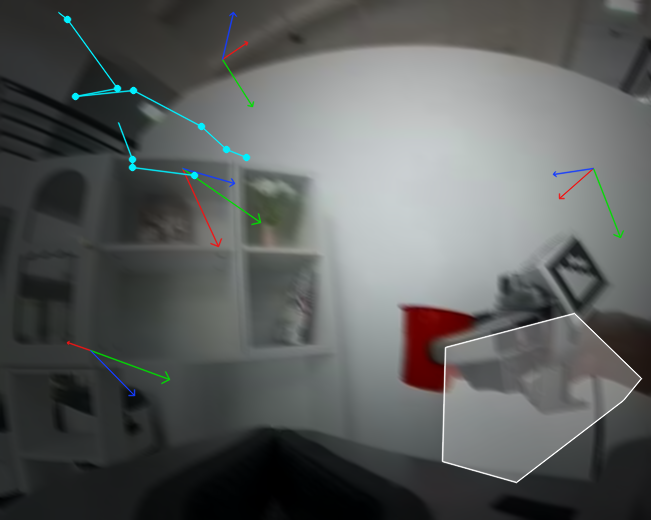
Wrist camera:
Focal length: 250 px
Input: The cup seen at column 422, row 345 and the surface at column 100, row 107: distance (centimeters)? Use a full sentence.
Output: The distance of the cup seen at column 422, row 345 from the surface at column 100, row 107 is about 379.9 centimeters.
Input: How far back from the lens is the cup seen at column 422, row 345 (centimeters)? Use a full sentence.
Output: The estimated depth of the cup seen at column 422, row 345 from the camera is 22.2 centimeters.
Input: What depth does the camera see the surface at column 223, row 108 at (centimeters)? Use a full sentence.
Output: The surface at column 223, row 108 is at a depth of 168.5 centimeters.
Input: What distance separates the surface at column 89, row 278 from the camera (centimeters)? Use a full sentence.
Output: The depth of the surface at column 89, row 278 is 45.9 centimeters.
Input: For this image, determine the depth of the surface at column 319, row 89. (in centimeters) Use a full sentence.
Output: The photo places the surface at column 319, row 89 at a depth of 131.5 centimeters.
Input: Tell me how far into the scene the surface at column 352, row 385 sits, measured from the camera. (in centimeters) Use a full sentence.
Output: Along the camera's viewing axis, the surface at column 352, row 385 is 85.8 centimeters out.
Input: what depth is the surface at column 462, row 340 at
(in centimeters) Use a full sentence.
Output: Seen from the camera, the surface at column 462, row 340 lies at a depth of 19.8 centimeters.
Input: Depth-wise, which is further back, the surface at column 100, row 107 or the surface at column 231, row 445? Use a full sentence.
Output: Looking at the surface at column 100, row 107 and the surface at column 231, row 445, the one further back is the surface at column 100, row 107.
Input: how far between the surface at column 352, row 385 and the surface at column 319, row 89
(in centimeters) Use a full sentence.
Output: distance from the surface at column 352, row 385 to the surface at column 319, row 89 is roughly 150.4 centimeters
